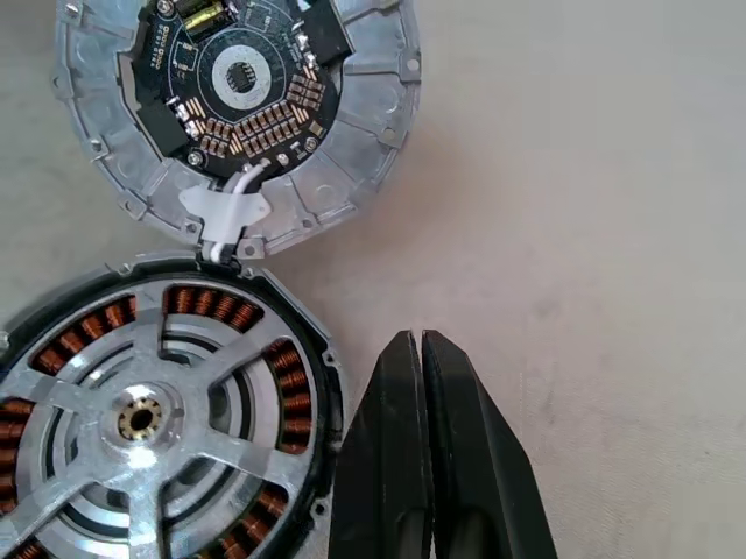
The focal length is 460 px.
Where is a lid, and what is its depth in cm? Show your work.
Location: (203, 101)
Endpoints: (76, 130), (408, 130)
Apparent size = 408 − 76 = 332 px
Real size ≈ 8.8 cm
Depth = focal length × real size / apparent size = 460 × 8.8 / 332 = 12.2 cm
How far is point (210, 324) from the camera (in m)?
0.121
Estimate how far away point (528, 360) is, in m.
0.135
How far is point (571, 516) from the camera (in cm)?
11.2
